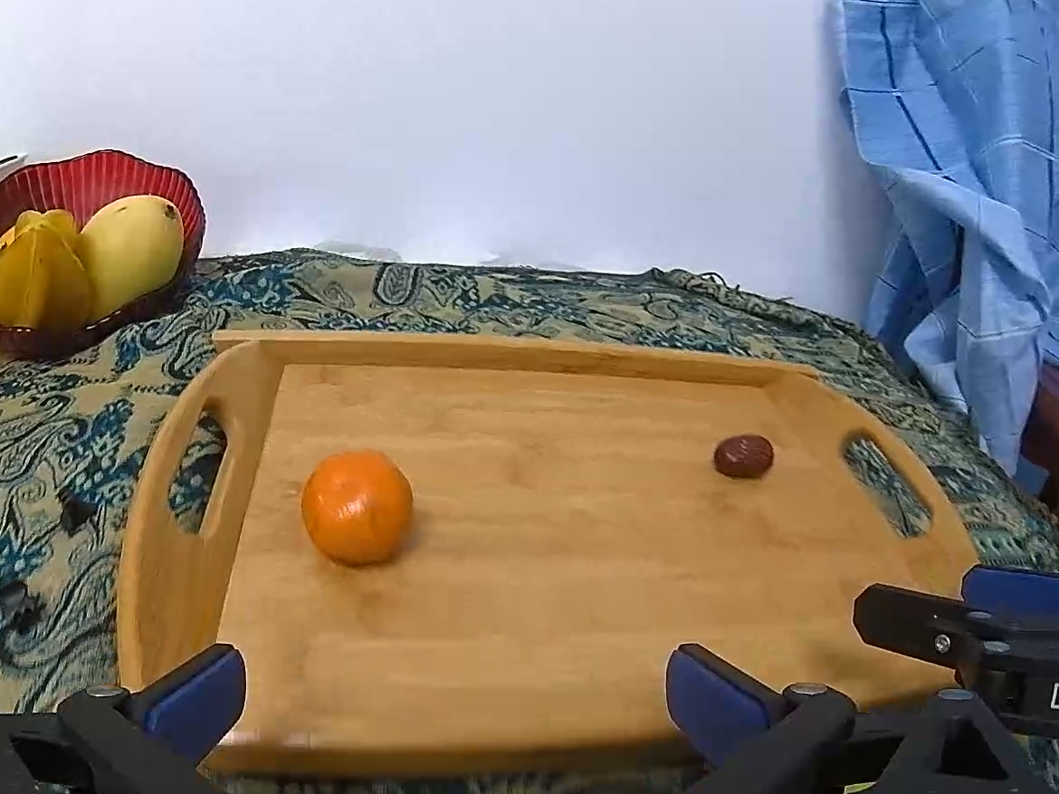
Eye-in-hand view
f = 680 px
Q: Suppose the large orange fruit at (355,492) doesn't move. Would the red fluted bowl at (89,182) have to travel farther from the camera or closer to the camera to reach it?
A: closer
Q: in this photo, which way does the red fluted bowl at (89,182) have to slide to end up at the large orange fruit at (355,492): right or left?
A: right
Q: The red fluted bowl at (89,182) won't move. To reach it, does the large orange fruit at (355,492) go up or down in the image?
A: up
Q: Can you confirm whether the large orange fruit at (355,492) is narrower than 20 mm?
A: no
